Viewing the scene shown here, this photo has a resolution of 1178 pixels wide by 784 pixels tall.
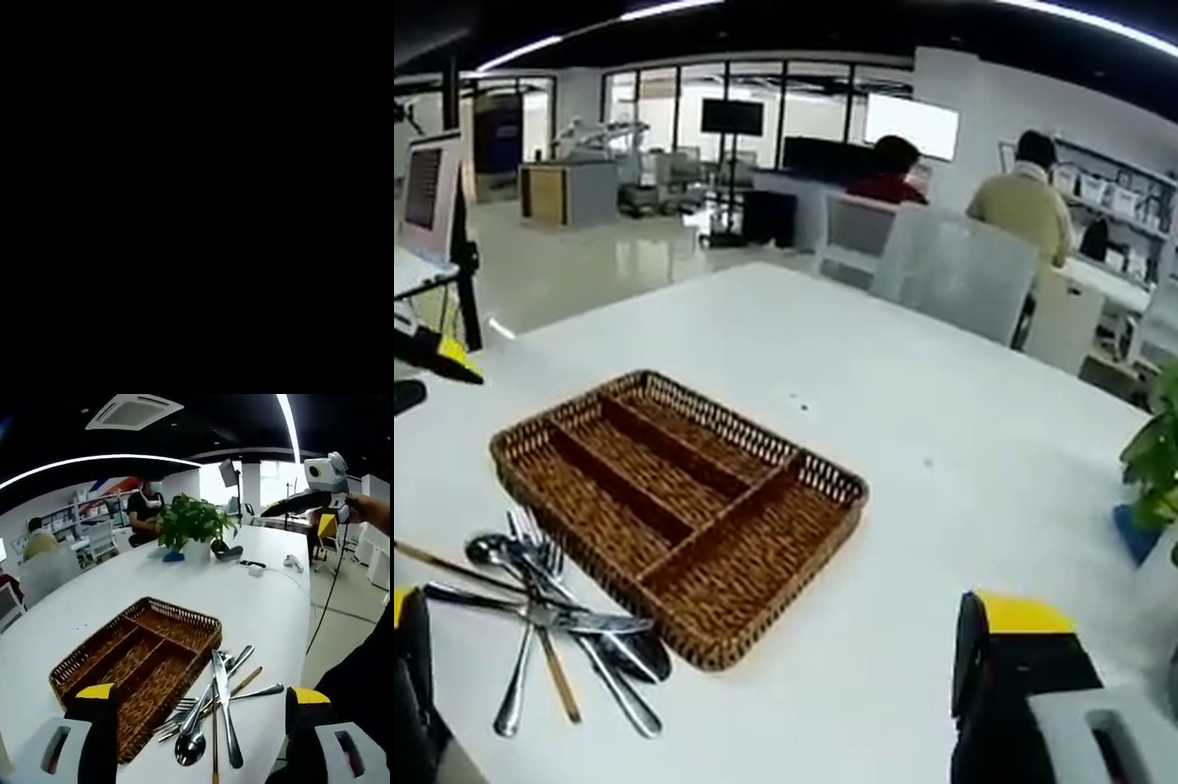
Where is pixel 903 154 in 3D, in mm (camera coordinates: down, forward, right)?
(-1198, 2143, 656)

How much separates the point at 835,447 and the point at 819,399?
0.122m

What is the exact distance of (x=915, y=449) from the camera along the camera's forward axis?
647 mm

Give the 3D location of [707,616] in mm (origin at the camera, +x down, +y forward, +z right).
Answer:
(197, 373, -61)

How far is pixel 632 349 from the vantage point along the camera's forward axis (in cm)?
77.6

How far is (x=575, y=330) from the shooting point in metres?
0.810

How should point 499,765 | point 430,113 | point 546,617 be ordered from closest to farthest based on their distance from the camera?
1. point 499,765
2. point 546,617
3. point 430,113

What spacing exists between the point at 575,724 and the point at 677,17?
6633mm

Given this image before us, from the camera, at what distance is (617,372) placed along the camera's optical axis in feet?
2.318

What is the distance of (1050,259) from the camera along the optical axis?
2.025m

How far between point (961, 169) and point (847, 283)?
3640 millimetres

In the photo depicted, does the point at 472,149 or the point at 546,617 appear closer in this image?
the point at 546,617

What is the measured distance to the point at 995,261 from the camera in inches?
44.42

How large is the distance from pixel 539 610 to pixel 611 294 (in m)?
3.107

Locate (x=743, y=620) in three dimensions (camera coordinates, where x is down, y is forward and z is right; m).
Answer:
(0.201, 0.376, -0.030)

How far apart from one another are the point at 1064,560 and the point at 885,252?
40.90 inches

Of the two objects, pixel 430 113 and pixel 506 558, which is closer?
pixel 506 558

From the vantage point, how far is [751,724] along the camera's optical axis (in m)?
0.295

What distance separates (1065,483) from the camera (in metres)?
0.623

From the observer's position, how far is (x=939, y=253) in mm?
1209

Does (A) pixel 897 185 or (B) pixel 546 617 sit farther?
(A) pixel 897 185

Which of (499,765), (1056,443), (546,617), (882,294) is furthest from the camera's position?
(882,294)

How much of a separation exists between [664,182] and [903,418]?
5.379 m
